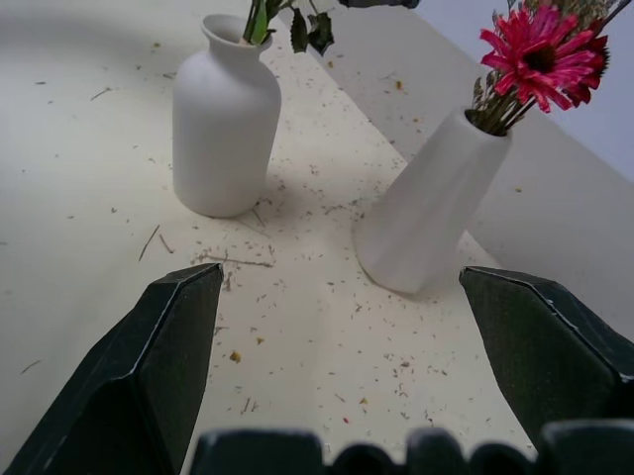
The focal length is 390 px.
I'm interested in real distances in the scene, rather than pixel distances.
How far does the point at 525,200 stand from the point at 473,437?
32.6 centimetres

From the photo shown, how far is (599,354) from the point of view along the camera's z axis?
0.06 metres

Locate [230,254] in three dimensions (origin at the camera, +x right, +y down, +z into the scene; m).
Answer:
(-0.063, 0.014, 0.301)

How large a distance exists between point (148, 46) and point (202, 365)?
1.624 ft

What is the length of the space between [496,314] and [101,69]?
459 millimetres

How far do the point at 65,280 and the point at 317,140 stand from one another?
28.8 cm

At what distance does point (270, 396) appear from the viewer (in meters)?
0.24

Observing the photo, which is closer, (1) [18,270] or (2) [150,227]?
(1) [18,270]

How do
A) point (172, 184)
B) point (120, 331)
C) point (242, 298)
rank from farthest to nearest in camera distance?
point (172, 184) > point (242, 298) > point (120, 331)

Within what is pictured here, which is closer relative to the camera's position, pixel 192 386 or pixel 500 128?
pixel 192 386

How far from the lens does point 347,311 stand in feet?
0.98

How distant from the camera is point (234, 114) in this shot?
0.25 metres

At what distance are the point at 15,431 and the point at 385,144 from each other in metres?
0.42

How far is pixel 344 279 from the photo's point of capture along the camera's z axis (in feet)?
1.05

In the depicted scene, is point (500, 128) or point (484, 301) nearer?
point (484, 301)

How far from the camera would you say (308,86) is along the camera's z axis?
0.52 m

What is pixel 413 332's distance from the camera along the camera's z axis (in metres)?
0.30

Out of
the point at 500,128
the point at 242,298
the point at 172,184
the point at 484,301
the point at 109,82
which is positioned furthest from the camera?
the point at 109,82

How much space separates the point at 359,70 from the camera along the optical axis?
0.60m

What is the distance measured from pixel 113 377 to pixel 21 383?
20.0 cm

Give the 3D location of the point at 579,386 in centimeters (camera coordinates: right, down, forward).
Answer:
(4.4, 2.5, 6.4)

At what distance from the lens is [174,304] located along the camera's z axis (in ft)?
0.24

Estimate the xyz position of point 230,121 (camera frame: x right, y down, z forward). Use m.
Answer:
(-0.054, -0.076, 0.256)
